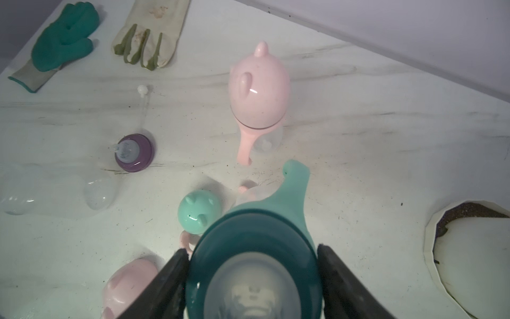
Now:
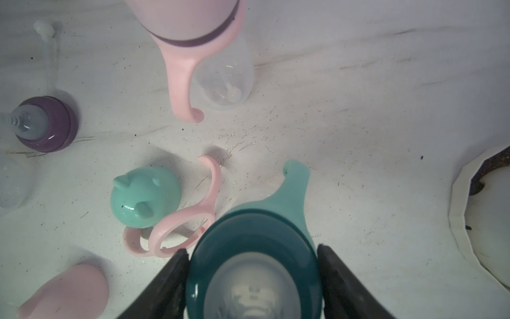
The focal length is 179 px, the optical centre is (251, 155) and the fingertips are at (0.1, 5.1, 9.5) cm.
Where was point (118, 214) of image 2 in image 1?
[183, 222]
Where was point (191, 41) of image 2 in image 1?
[258, 128]
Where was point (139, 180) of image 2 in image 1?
[200, 199]
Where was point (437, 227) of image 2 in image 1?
[415, 260]
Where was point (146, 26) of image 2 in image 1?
[235, 115]
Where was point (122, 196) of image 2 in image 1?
[188, 209]
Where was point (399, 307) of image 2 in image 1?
out of view
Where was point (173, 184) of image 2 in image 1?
[218, 204]
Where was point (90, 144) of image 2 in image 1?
[160, 169]
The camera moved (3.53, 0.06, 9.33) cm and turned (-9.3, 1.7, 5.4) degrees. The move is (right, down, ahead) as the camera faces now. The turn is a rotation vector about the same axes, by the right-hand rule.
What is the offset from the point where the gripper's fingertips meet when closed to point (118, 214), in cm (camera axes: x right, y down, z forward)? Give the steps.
Same point in image 1: (183, 222)
Lens distortion: small
With the camera's turn undone = (183, 222) rotated by (9.3, -1.7, -5.4) degrees = (185, 197)
Shift in x = 185 - 118 = 67 px
Pixels from centre = 185 - 251 = -66 px
Depth = (focal length × move right - pixels from centre × move ahead) / shift = (179 × 3.53 - (-66) × 9.33) / 67 = (631.87 - (-615.78)) / 67 = 1247.65 / 67 = 18.6 cm
Right of the camera ≈ -13.8 cm
Down from the camera ≈ 5.7 cm
Offset = (right, down, depth) - fingertips = (-13.8, 5.7, 18.6) - (0.1, 5.1, 9.5) = (-13.9, 0.6, 9.1) cm
Would the fingertips close on that exact spot? no
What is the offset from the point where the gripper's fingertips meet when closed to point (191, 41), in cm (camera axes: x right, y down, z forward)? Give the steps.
Same point in image 1: (258, 128)
Lens distortion: small
With the camera's turn undone = (258, 128) rotated by (9.3, -1.7, -5.4) degrees = (249, 97)
Shift in x = 249 - 191 = 58 px
Pixels from centre = 249 - 251 = -2 px
Depth = (focal length × move right - pixels from centre × move ahead) / shift = (179 × 3.53 - (-2) × 9.33) / 58 = (631.87 - (-18.66)) / 58 = 650.53 / 58 = 11.2 cm
Right of the camera ≈ -3.8 cm
Down from the camera ≈ -6.7 cm
Offset = (right, down, depth) - fingertips = (-3.8, -6.7, 11.2) - (0.1, 5.1, 9.5) = (-3.9, -11.8, 1.7) cm
Would the fingertips close on that exact spot? no
